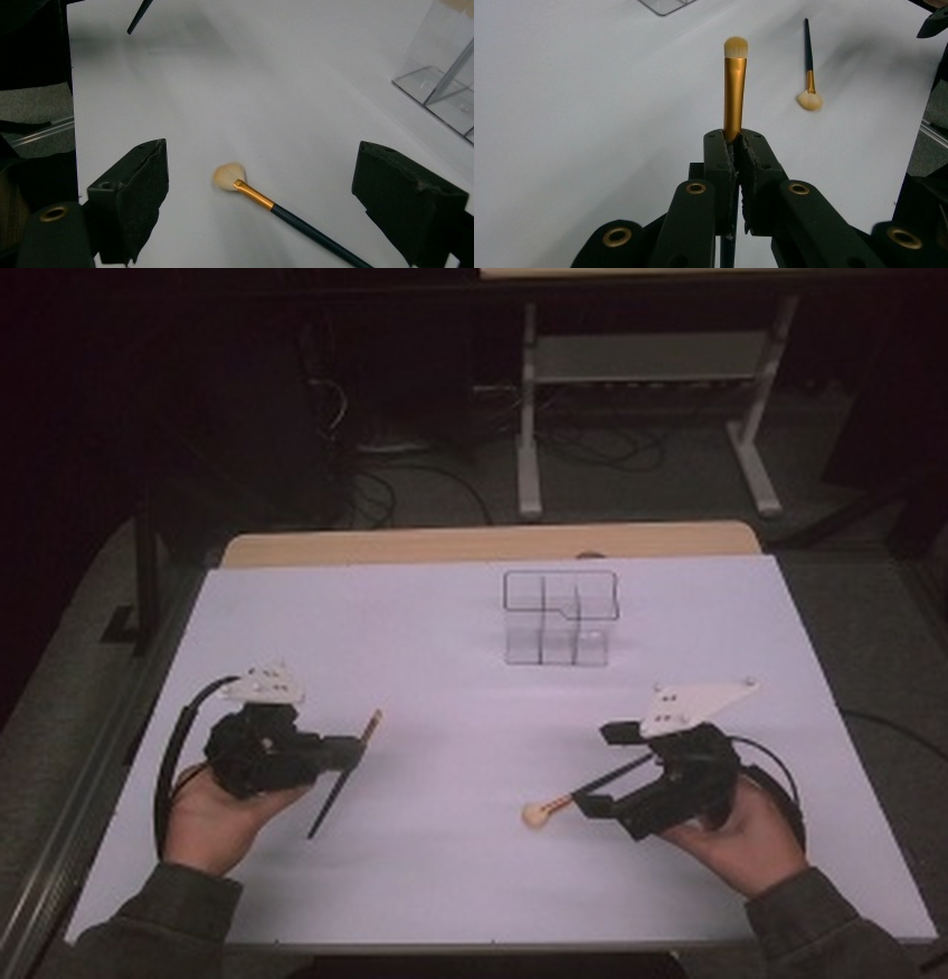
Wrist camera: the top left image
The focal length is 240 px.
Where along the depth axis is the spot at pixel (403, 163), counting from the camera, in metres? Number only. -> 0.076
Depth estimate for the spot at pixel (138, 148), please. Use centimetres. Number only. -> 8.7
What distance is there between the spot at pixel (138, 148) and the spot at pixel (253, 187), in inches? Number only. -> 5.0
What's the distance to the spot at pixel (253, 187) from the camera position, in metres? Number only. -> 0.197
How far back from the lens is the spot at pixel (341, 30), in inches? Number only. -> 12.8
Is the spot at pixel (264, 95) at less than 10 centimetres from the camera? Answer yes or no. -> No
